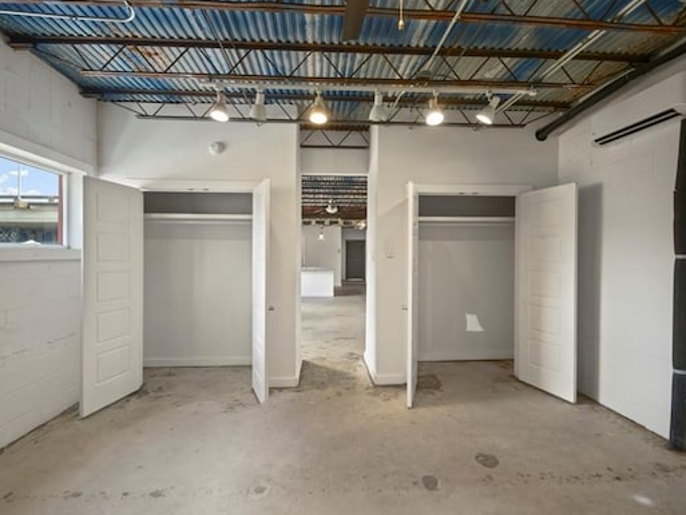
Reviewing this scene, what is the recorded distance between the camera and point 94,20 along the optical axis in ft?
7.72

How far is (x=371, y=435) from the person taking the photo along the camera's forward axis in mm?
2813

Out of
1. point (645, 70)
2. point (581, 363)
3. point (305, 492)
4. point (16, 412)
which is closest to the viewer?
point (305, 492)

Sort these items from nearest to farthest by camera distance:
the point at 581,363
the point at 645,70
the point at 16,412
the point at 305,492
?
the point at 305,492 < the point at 16,412 < the point at 645,70 < the point at 581,363

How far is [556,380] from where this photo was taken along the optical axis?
3.67m

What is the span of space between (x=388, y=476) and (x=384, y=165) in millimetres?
3124

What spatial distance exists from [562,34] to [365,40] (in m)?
1.62

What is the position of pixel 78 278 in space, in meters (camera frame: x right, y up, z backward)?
(-2.72, -0.22, -3.21)

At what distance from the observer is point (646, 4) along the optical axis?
2499 millimetres

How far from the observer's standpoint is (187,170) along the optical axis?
148 inches

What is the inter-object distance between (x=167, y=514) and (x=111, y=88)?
13.0 ft

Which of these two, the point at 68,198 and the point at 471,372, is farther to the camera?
the point at 471,372

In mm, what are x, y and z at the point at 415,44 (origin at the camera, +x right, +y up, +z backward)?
(618, 1858, -2911)

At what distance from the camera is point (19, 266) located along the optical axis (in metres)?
2.60

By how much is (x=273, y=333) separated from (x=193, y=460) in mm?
1545

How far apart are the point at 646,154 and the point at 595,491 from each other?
2813mm

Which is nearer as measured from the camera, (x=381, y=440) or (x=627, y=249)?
(x=381, y=440)

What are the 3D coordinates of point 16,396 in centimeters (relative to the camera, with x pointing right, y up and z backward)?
(-270, -115, -256)

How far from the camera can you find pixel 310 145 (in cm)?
471

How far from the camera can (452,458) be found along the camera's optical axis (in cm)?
253

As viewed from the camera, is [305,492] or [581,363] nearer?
[305,492]

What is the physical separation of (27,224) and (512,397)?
510 cm

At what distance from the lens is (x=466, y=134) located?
408 cm
